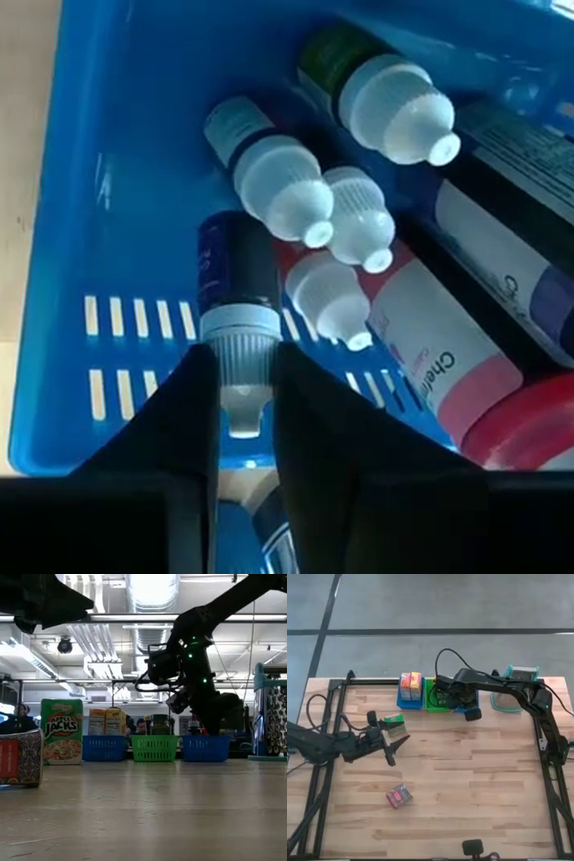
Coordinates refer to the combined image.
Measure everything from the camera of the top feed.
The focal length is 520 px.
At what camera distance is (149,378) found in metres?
0.132

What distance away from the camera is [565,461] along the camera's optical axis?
0.116 meters

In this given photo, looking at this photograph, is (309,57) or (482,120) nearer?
(309,57)

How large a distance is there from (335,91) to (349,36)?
16mm

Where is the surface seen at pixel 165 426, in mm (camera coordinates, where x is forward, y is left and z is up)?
(69, 17, -19)

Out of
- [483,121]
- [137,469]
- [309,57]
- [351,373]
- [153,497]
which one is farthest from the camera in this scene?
[351,373]

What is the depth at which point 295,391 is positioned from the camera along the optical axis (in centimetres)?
8.4

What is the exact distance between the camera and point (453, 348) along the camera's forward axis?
0.135 metres

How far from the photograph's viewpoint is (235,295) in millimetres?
103

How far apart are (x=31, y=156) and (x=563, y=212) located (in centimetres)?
11.9

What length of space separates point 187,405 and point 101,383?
0.189 ft

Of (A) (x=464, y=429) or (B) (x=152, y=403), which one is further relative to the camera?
(A) (x=464, y=429)

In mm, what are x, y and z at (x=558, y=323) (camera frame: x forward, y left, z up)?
(115, -55, -7)

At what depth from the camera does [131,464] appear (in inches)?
2.33

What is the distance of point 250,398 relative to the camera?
0.099 meters

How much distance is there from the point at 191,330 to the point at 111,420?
39 mm

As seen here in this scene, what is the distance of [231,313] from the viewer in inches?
4.00
